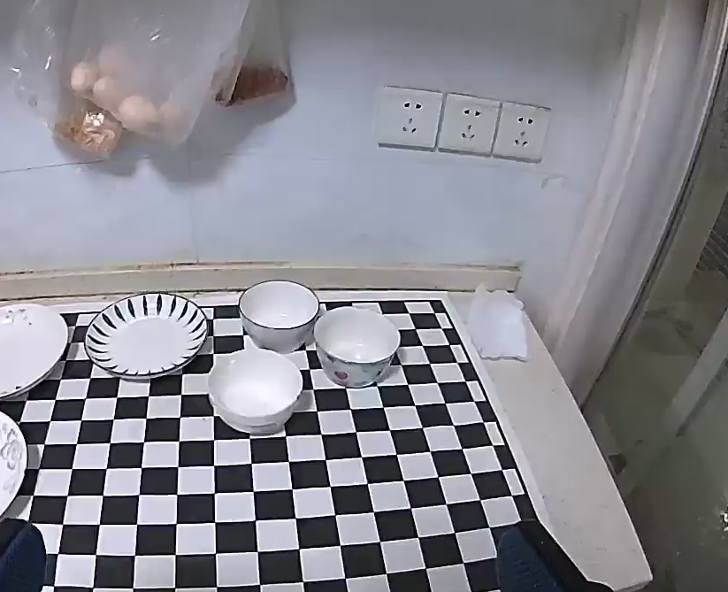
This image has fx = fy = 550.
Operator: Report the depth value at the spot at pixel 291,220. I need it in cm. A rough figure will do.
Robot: 82
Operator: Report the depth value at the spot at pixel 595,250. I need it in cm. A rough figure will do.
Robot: 87
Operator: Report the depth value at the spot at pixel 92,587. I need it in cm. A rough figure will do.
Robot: 44
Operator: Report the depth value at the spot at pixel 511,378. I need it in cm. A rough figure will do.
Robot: 78
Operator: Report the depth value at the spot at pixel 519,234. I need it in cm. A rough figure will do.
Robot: 90
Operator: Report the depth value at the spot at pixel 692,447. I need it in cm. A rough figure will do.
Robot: 74
